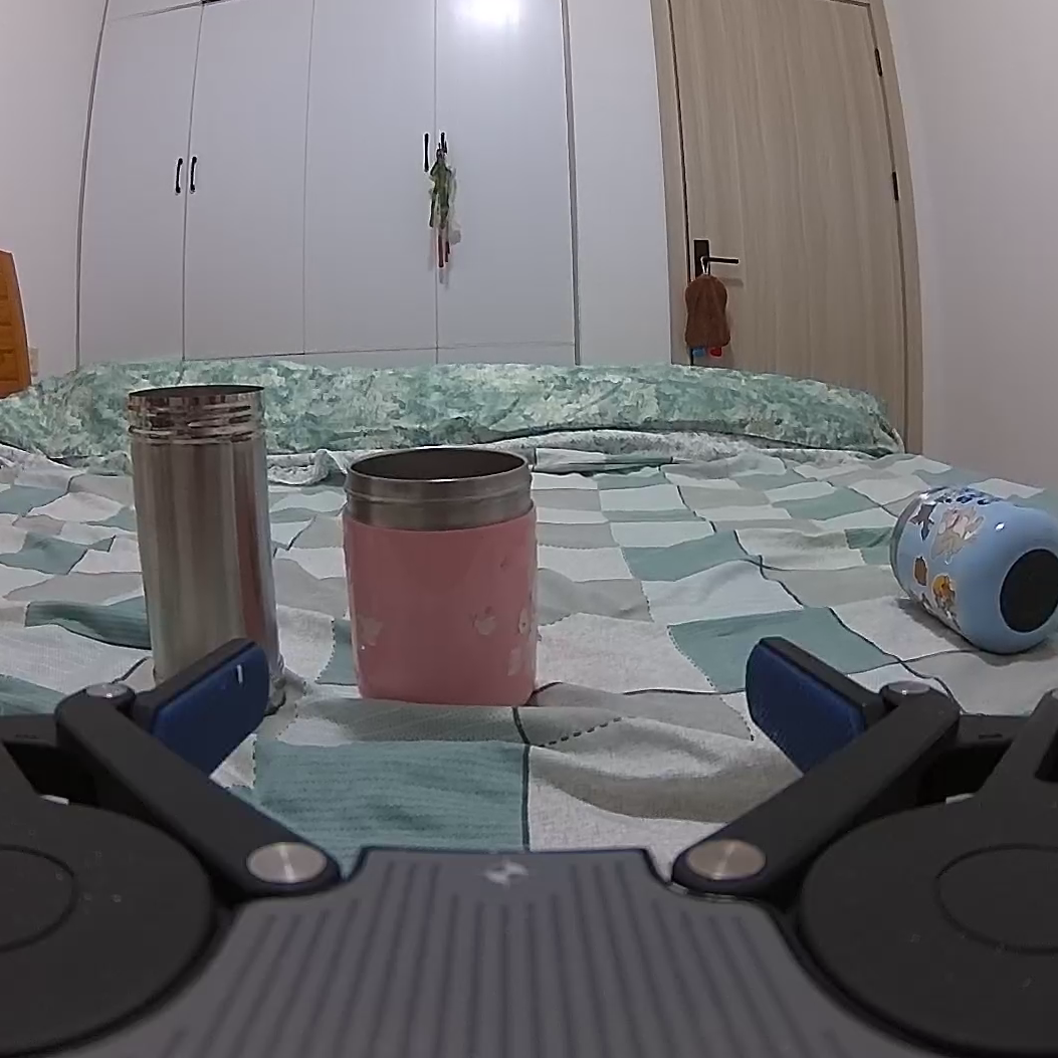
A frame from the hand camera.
Input: Which side of the upright steel flask do I nudge, right or left, so it ends up closer to the middle of the image?
Output: left
Input: From the camera's view, which side of the upright steel flask should I push, right or left, to slide it away from the upright pink cup?
Output: right
